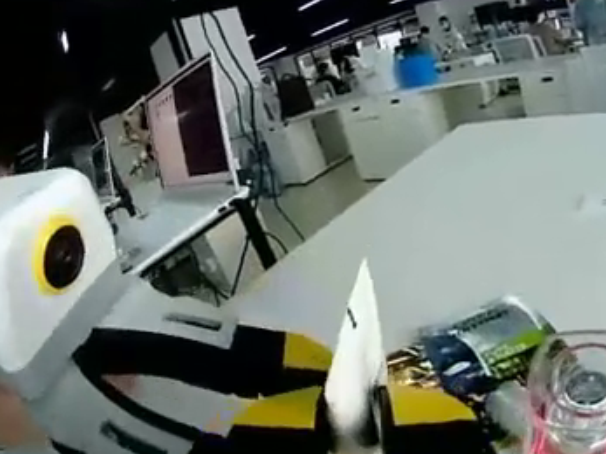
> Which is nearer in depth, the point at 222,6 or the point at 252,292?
The point at 252,292
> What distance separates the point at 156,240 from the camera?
55.0 centimeters
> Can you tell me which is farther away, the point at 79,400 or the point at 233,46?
The point at 233,46
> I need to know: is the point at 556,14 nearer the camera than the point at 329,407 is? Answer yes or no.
No
